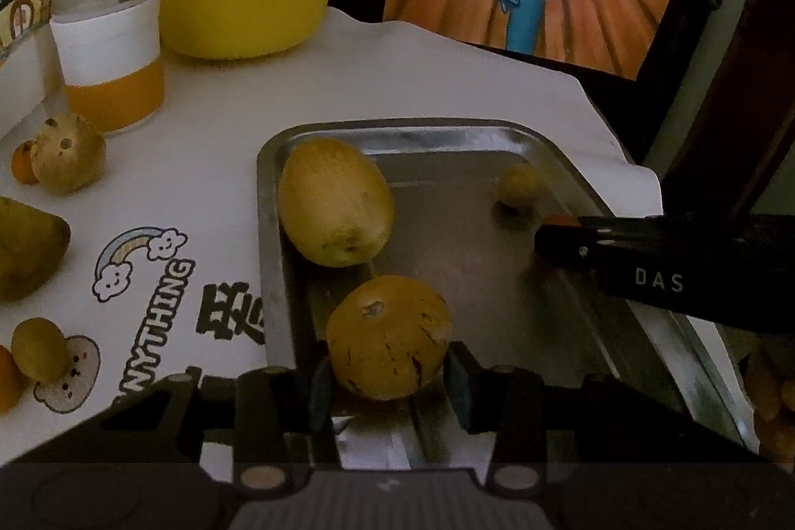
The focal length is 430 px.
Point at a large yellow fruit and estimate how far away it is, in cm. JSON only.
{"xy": [335, 196], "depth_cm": 17.6}
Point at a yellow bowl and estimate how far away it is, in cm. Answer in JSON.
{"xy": [218, 12], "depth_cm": 29.0}
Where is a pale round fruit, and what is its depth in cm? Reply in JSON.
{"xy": [37, 343], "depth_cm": 12.6}
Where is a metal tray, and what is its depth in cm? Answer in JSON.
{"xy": [517, 312], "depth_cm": 20.6}
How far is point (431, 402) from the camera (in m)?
0.167
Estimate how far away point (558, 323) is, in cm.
20.4
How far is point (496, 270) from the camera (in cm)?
22.3
